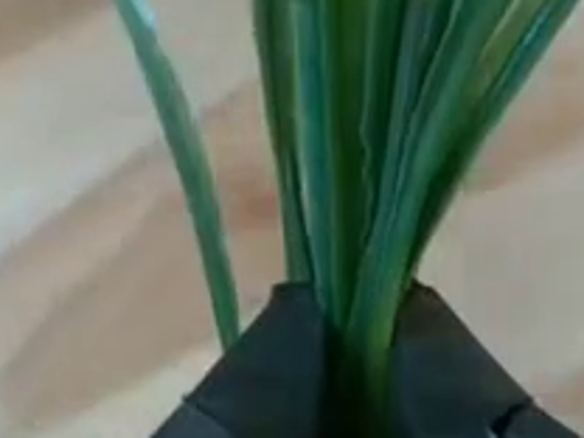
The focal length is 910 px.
**Question:** The point at 346,167 vs the point at 183,313: is the first one nearer the camera? Answer yes or no.
**Answer:** yes

**Question:** I need the depth offset of the point at 1,310 relative to the point at 405,209, please. Give it in mm.
**Answer:** 92

**Question:** How far off is the point at 82,91 from whoever took this picture (mm)?
**Answer:** 177

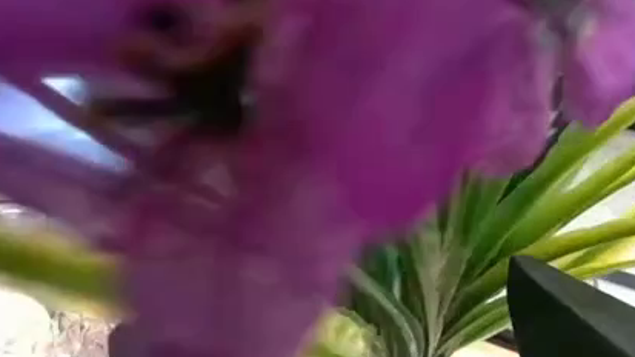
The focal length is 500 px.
**Question:** The point at 495,345 vs the point at 608,328: is the first one nearer the camera? Answer yes or no.
**Answer:** no

**Question:** I need the depth offset of the point at 512,293 relative to the point at 583,306, please. Give it in mm.
**Answer:** 24

**Question:** How far off is the point at 623,313 from whoever took this picture (mm)?
**Answer:** 70

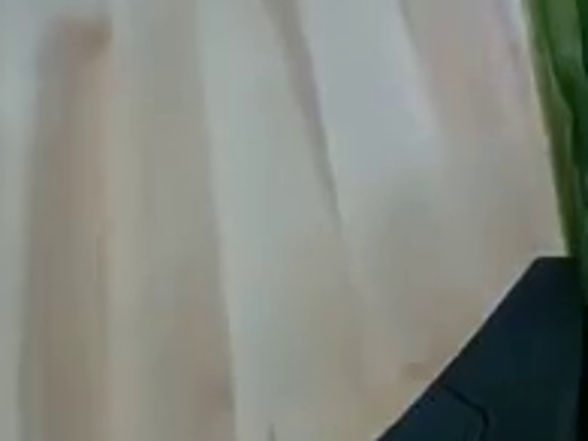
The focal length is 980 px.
**Question:** I need the depth offset of the point at 116,143 relative to the point at 387,318, please. Give it in mm.
**Answer:** 93

**Question:** How far off is the point at 333,363 from whoever took this picture (mm)?
**Answer:** 339

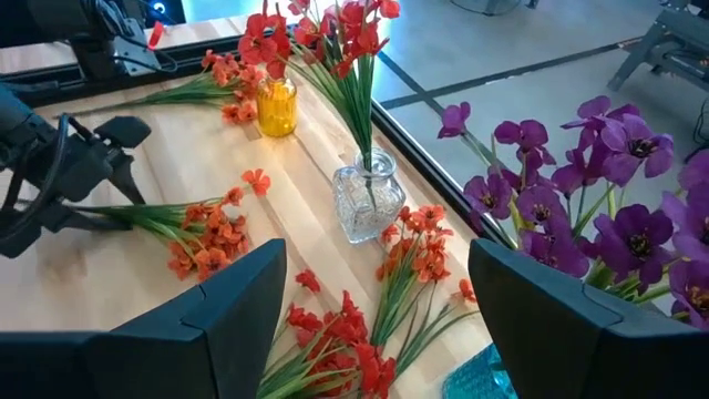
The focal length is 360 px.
**Question:** I need the depth offset of the point at 176,27 relative to the point at 40,62, please. Give it in mm.
**Answer:** 120

**Question:** How far off is the point at 501,278 from whoever took this picture (mm)?
**Answer:** 88

